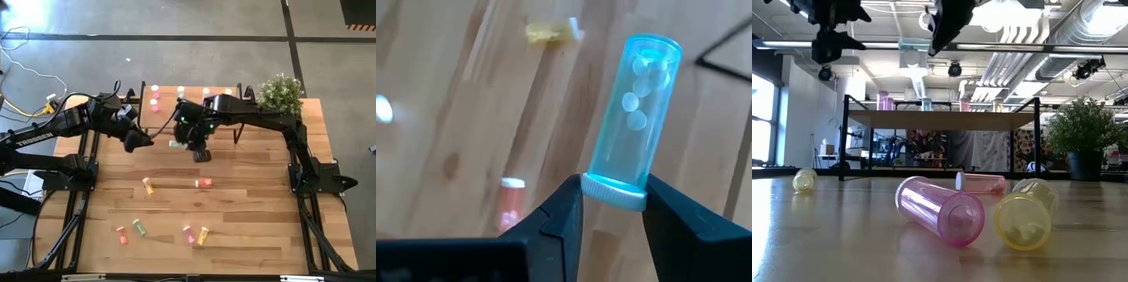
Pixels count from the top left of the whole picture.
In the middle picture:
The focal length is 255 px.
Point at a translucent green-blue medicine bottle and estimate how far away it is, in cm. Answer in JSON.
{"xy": [635, 117], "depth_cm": 10.5}
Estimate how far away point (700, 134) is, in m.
0.348
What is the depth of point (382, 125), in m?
0.309
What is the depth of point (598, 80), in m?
0.338
